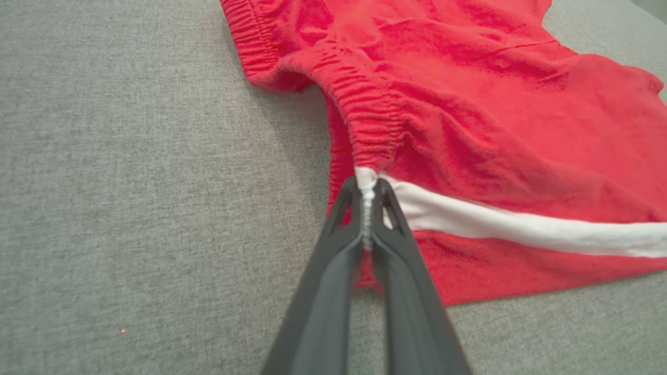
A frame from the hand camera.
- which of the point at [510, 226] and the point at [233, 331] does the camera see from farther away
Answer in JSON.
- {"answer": "point at [510, 226]"}
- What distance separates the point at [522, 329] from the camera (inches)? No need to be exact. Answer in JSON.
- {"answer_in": 5}
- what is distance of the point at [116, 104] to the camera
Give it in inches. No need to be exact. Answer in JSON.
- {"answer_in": 5}
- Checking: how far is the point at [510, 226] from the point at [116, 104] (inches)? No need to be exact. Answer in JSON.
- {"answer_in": 7}
